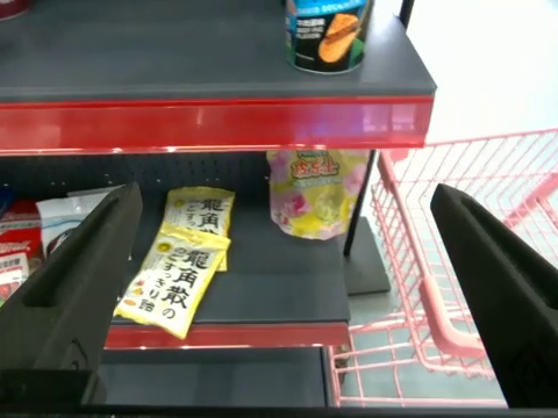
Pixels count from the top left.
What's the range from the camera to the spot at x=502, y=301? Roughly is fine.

About 4 inches.

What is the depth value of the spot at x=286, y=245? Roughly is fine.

About 28 inches.

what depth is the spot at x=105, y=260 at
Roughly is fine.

About 3 inches.

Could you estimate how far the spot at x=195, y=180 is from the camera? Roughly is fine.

About 29 inches.

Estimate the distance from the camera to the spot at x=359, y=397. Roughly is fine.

About 35 inches.

